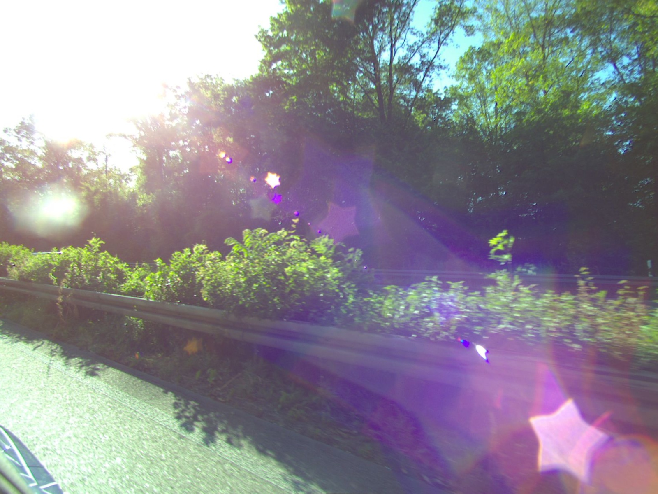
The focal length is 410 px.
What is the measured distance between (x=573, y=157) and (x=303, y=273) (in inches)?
692

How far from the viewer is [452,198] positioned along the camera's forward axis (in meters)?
20.9

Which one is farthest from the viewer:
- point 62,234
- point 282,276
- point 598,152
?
point 62,234

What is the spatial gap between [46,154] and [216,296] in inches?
3278

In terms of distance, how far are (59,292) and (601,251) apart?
775 inches

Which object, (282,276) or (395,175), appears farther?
(395,175)

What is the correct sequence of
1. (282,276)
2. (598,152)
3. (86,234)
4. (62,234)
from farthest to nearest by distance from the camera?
(62,234) > (86,234) > (598,152) > (282,276)

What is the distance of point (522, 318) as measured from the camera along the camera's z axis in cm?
1074

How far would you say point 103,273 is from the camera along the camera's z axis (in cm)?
845

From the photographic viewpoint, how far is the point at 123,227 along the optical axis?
44.3 metres

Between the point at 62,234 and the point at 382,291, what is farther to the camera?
the point at 62,234

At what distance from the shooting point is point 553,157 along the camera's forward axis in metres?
17.0

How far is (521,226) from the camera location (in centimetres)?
1931

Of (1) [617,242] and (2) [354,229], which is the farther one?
(2) [354,229]

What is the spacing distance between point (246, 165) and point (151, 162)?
15.2 metres

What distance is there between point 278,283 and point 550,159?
53.2ft

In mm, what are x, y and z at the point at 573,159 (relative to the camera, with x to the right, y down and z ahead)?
(9721, -3375, 16001)

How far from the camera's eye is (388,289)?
4572 millimetres

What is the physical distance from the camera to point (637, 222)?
654 inches

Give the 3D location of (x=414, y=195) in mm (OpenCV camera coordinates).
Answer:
(4395, -2551, 20856)

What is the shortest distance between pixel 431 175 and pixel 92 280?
17021 millimetres

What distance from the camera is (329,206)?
25.9m

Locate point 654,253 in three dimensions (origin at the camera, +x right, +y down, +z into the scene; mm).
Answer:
(13511, 265, 16648)
